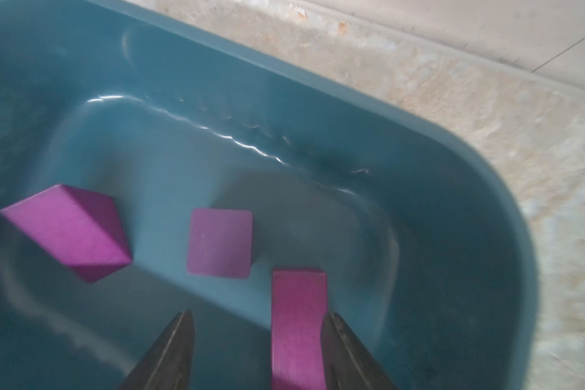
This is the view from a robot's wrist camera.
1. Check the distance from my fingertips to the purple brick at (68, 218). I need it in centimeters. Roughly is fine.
11 centimetres
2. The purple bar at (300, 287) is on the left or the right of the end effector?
right
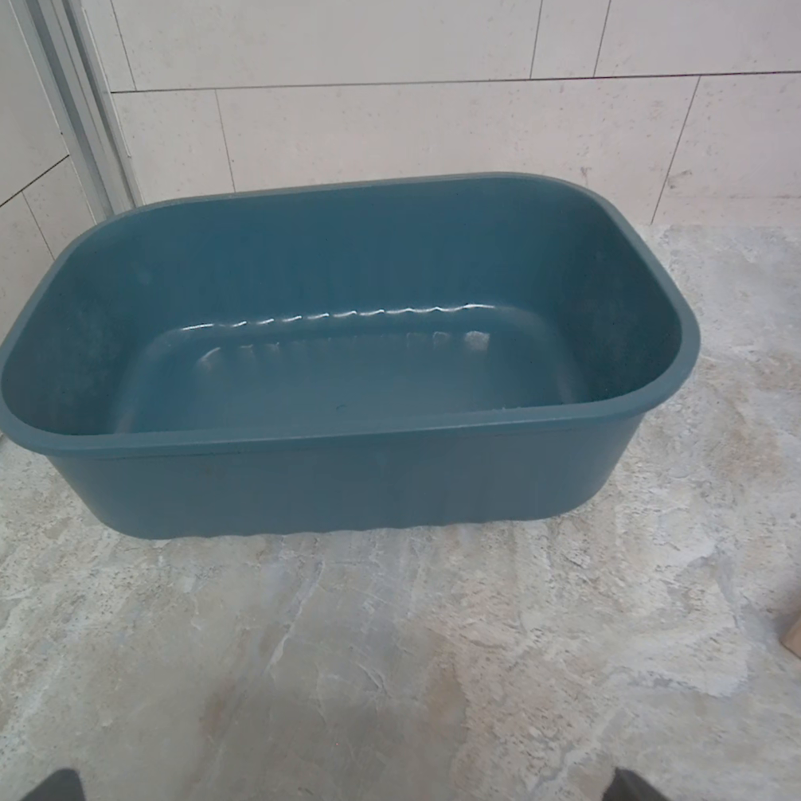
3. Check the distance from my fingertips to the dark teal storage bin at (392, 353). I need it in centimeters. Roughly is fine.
22 centimetres
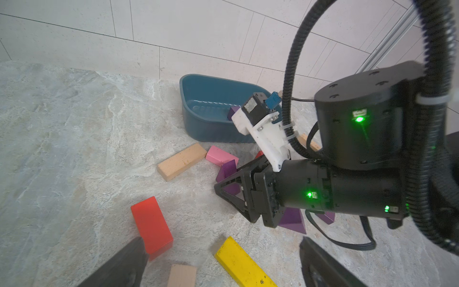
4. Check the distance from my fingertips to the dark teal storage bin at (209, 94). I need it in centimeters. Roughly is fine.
39 centimetres
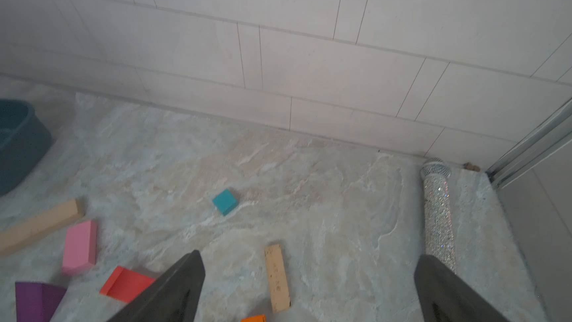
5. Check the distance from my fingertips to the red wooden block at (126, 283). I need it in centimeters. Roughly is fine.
32 centimetres
